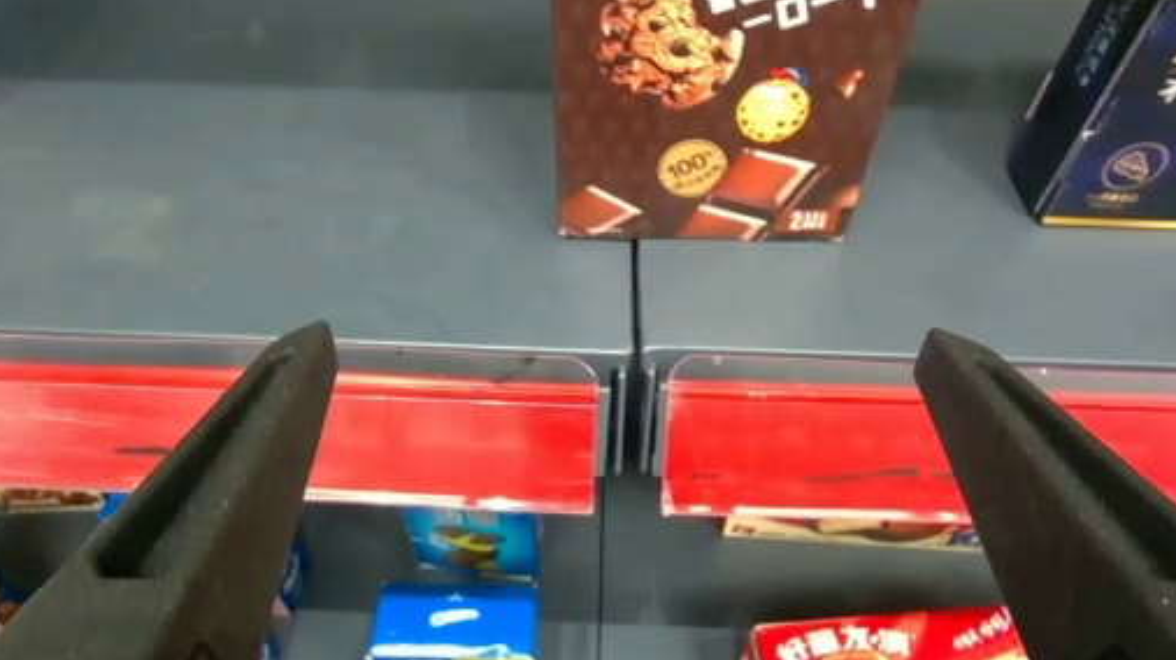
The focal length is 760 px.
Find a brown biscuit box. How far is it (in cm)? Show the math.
Pixel: (733, 84)
Edges: (556, 98), (888, 98)
Apparent size = 888 - 556 = 332 px
Real size ≈ 9.3 cm
Distance = focal length · real size / apparent size = 760 · 9.3 / 332 = 21.3 cm
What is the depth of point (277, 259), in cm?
24.5
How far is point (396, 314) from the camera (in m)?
0.229
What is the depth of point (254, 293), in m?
0.235
